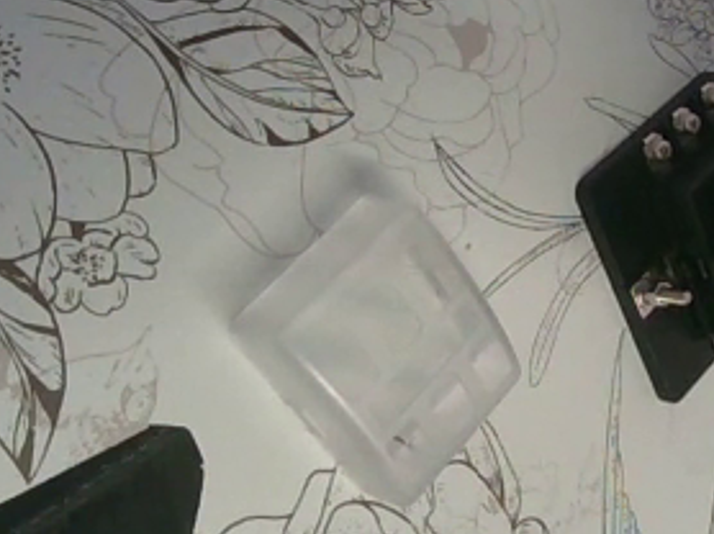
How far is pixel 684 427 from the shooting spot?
32.7 centimetres

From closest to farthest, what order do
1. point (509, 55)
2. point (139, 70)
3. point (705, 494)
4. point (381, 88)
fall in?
point (139, 70) < point (381, 88) < point (509, 55) < point (705, 494)

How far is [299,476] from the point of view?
24.5 centimetres

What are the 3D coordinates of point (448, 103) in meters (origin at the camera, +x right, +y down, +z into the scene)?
(0.024, -0.041, 0.257)

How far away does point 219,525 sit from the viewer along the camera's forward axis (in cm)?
23.5

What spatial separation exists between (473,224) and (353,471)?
0.072 m

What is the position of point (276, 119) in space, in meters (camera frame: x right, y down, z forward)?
(-0.017, -0.033, 0.232)

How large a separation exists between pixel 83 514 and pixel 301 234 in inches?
5.15

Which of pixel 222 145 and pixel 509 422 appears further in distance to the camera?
pixel 509 422

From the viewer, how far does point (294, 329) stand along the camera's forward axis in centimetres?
22.8

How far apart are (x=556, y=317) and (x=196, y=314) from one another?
0.110m

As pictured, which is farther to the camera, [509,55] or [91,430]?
[509,55]

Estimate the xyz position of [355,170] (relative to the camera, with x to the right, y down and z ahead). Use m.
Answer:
(0.000, -0.023, 0.245)

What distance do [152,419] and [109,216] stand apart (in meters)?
0.045

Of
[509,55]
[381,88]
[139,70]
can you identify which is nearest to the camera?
[139,70]

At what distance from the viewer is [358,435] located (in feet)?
0.731

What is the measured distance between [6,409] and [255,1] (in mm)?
99

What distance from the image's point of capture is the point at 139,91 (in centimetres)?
21.5

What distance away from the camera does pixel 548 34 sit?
0.274 metres

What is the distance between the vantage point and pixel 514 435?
28.4 cm

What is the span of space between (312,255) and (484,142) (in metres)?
0.060

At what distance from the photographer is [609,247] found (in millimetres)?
290

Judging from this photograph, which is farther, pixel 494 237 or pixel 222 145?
pixel 494 237
